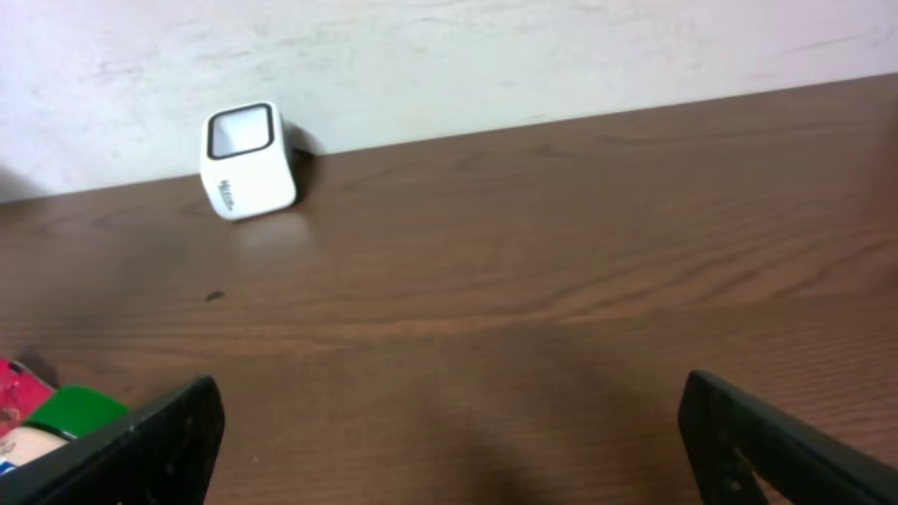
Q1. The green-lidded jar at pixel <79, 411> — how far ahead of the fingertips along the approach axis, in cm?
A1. 8.9 cm

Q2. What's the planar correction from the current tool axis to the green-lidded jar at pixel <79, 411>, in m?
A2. Left 0.174 m; down 0.087 m

